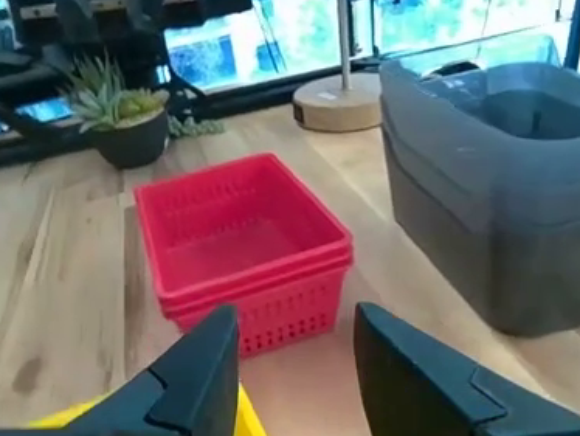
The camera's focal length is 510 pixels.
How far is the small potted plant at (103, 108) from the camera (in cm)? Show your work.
Actual span: about 13.2 cm
Opposite edges: (67, 88), (166, 143)
Span in the image = sqrt((166 - 67)^2 + (143 - 88)^2) = 113 px
Depth = focal length * actual span / span in the image = 510 * 13.2 / 113 = 59.6 cm
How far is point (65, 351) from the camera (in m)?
0.349
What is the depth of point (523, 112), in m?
0.424
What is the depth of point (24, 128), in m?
0.678
